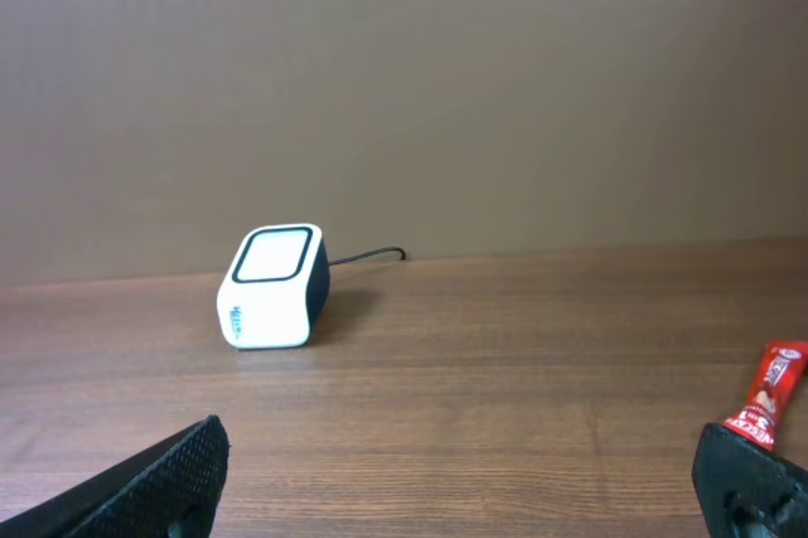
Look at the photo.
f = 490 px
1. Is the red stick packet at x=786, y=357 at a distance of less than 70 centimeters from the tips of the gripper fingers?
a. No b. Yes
b. Yes
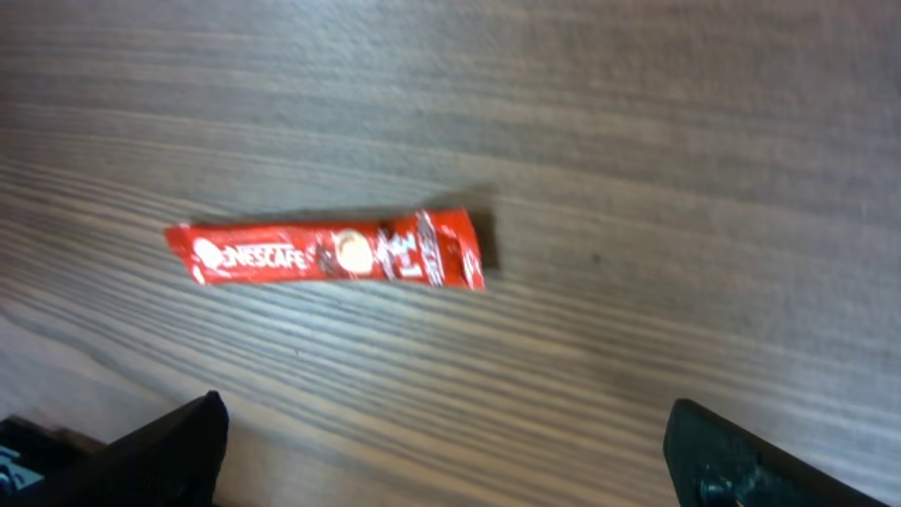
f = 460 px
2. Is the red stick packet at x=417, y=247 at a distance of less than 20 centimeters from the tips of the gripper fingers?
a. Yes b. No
a. Yes
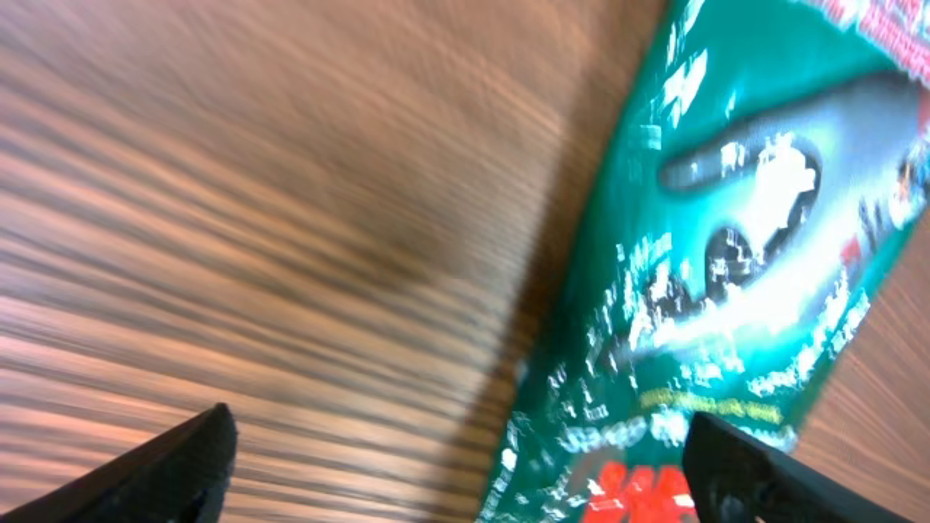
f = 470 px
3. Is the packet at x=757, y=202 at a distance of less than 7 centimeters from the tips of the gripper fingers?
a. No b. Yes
a. No
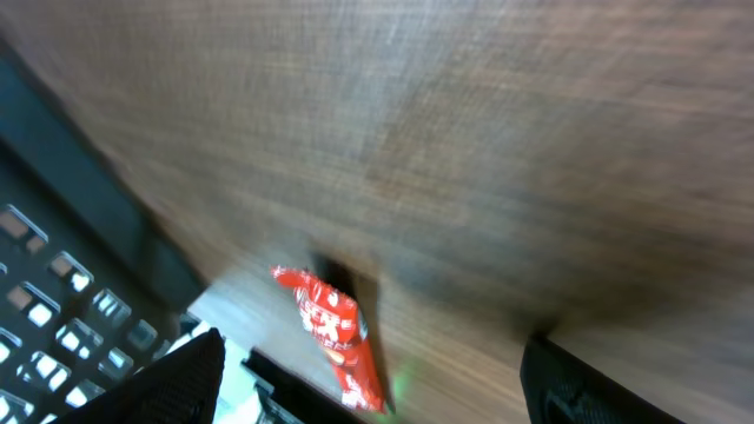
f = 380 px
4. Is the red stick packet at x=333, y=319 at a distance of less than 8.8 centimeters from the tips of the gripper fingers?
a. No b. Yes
b. Yes
